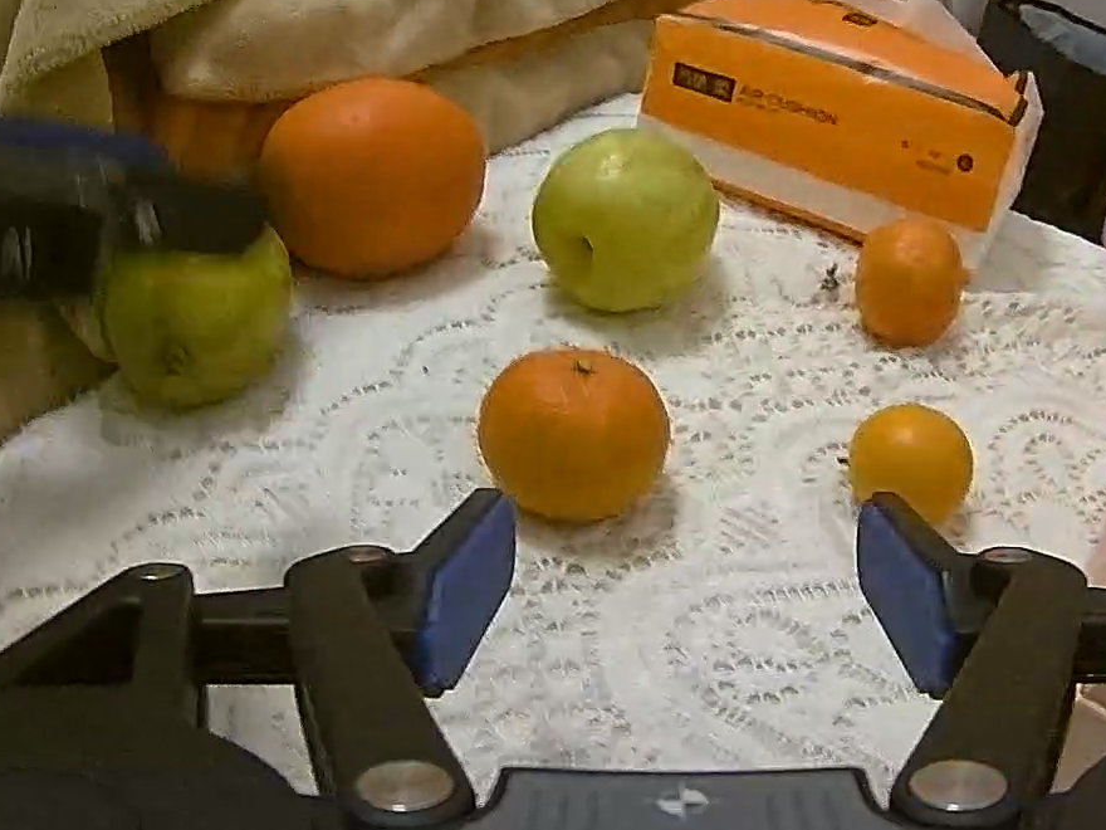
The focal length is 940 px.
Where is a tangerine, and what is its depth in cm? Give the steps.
Position in the image: (569, 430)
Endpoints: (478, 435), (670, 435)
Span in the image = 670 − 478 = 192 px
Physical span ≈ 4.7 cm
Depth = focal length × physical span / span in the image = 940 × 4.7 / 192 = 23.0 cm
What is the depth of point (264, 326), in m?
0.25
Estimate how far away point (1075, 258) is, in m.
0.40
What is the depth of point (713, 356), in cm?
30.3
